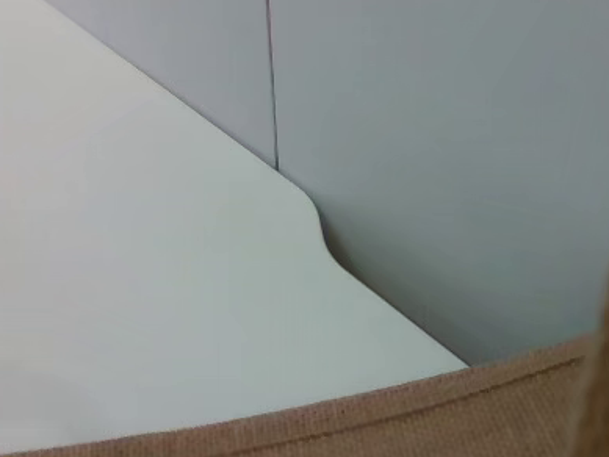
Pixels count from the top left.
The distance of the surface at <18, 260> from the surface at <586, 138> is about 29 centimetres.
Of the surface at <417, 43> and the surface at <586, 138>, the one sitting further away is the surface at <417, 43>.
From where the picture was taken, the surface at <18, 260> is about 48 centimetres away.
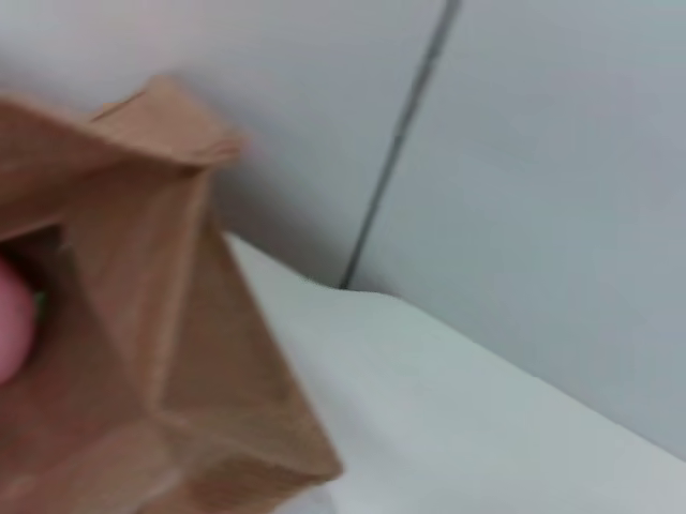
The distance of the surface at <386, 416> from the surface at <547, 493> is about 9 centimetres.
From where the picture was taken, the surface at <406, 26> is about 29 centimetres away.
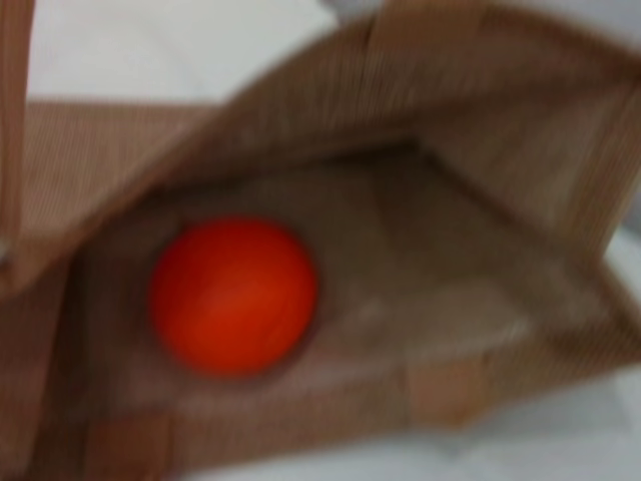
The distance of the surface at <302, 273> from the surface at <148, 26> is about 28 centimetres.
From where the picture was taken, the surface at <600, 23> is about 37 centimetres away.
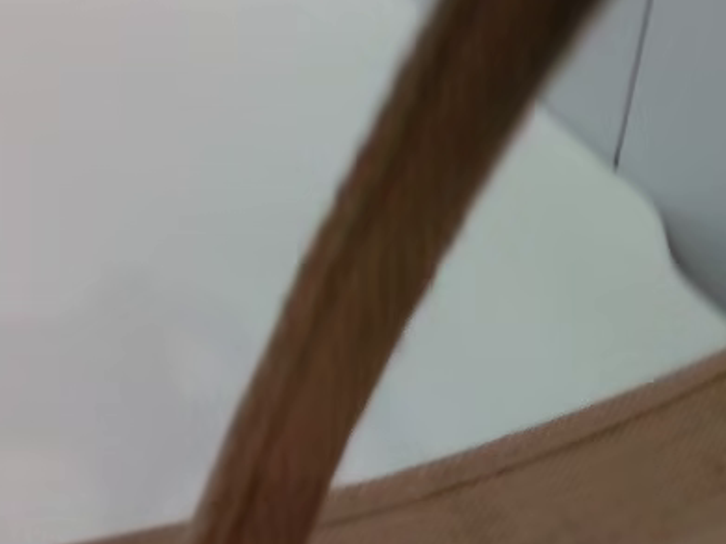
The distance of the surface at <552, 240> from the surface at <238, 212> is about 14 centimetres.
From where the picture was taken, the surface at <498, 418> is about 41 centimetres away.
